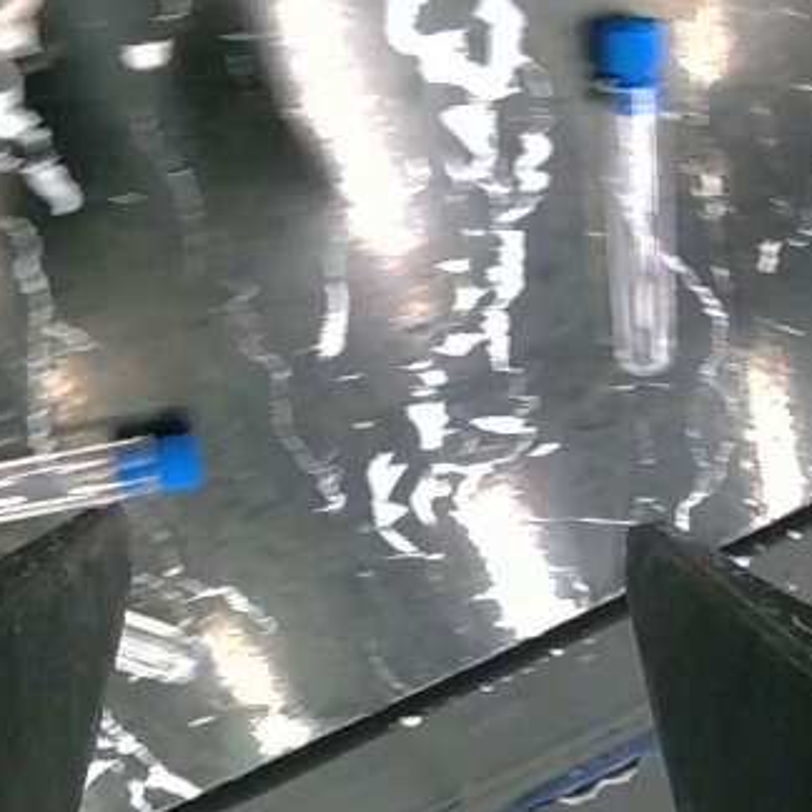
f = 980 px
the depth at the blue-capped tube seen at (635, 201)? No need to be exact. Around 24 cm.
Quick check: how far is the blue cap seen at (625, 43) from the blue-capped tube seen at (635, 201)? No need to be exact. Around 4 cm.
